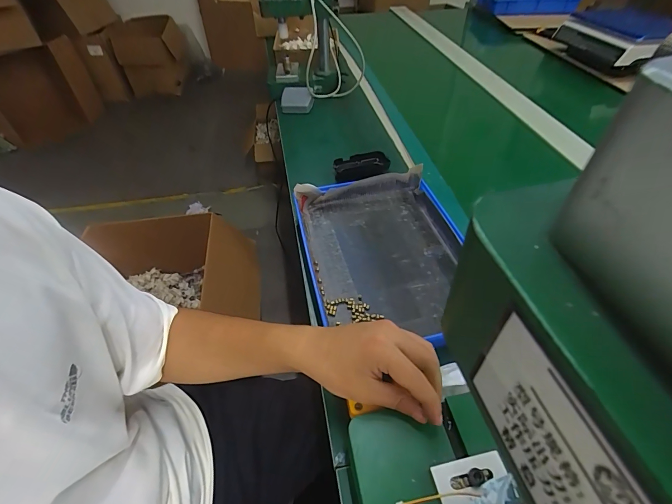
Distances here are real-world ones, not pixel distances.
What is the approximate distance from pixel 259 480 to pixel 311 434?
0.320 feet

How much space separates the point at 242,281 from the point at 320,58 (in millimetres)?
802

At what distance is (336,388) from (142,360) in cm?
22.6

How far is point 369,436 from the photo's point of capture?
0.304m

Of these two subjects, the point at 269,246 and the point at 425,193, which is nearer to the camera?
the point at 425,193

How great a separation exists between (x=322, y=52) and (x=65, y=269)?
88.3 centimetres

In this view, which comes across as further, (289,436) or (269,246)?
(269,246)

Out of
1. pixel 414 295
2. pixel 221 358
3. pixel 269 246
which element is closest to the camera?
pixel 221 358

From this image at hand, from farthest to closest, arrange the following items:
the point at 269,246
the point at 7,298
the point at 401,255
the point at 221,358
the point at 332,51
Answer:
1. the point at 269,246
2. the point at 332,51
3. the point at 401,255
4. the point at 221,358
5. the point at 7,298

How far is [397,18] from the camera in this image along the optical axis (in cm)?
145.3

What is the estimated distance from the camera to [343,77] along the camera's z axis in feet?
3.179

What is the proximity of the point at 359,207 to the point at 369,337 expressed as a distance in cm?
35.3

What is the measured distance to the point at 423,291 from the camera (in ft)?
1.589

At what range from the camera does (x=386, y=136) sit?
0.808 metres

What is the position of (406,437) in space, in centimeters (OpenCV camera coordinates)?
(6.2, 16.5, 30.3)

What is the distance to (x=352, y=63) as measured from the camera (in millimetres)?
1100

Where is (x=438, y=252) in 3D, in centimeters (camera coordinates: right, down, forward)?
(16.1, 0.1, 53.6)

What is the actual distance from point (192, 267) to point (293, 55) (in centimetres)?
84.5

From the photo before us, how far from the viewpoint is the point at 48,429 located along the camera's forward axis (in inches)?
9.33

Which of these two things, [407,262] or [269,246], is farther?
[269,246]

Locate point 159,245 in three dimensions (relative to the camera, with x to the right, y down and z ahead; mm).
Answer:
(-670, -27, 1297)

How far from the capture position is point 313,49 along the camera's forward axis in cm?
94.4

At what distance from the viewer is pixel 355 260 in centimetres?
52.6
